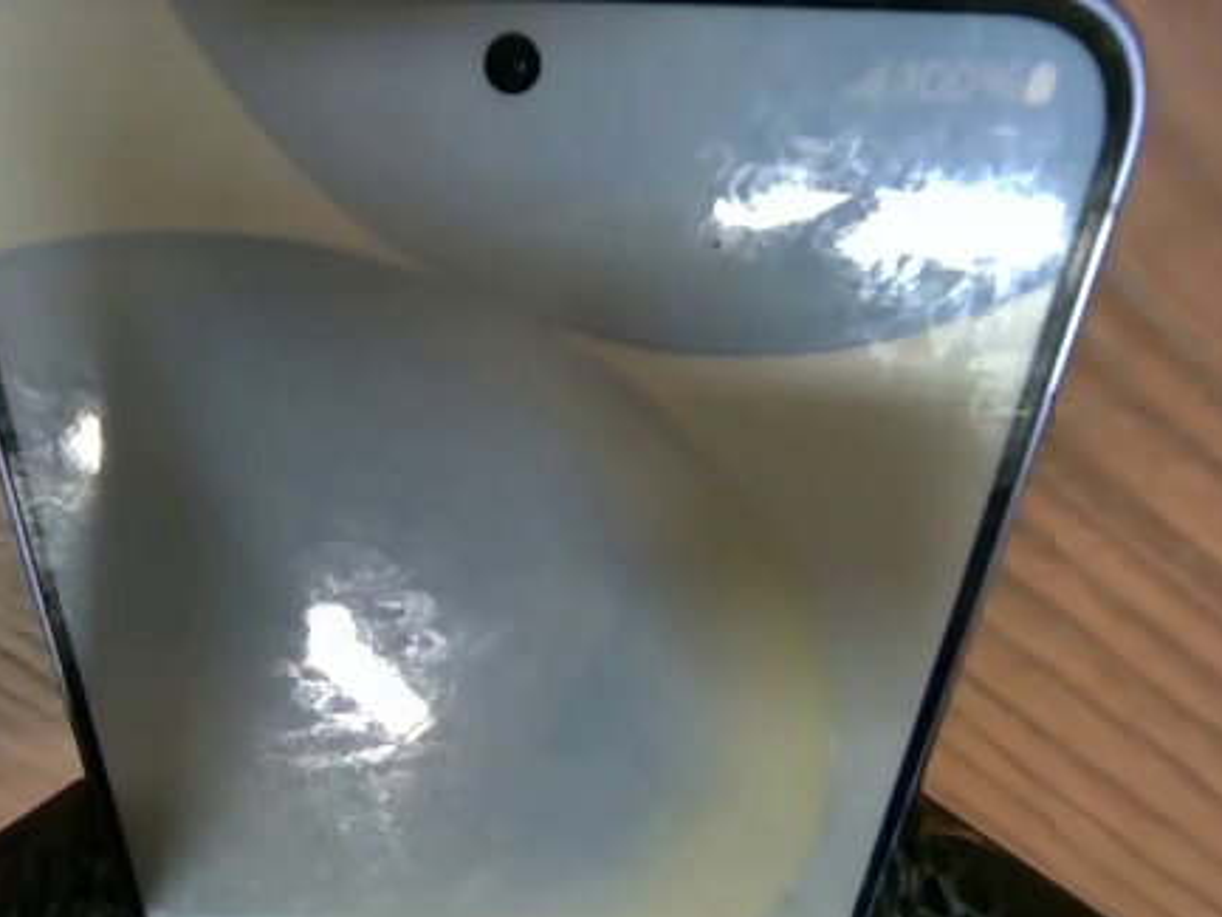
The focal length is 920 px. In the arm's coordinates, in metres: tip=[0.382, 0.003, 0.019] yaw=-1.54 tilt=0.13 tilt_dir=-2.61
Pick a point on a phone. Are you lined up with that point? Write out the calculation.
Phone: at (515, 565)
Where the gripper would land: (506, 833)
Gap right in the picture ≈ 0.000 m
Gap up in the picture ≈ 0.040 m
Picture right, in the arm's axes = (cos(yaw), sin(yaw)) = (cos(-1.54), sin(-1.54)) = (0.031, -1.000)
Picture up, in the arm's axes = (-sin(yaw), cos(yaw)) = (1.000, 0.031)
Move = gap right · picture right + gap up · picture up = 0.000 · (0.031, -1.000) + 0.040 · (1.000, 0.031) = (0.040, 0.001) m
Target = tip + move = (0.382, 0.003) + (0.040, 0.001) = (0.422, 0.004) m
Distance to move = √(0.040² + 0.001²) = 0.040 m
Lined up (within 0.02 m)? 0.040 ≥ 0.02, so no
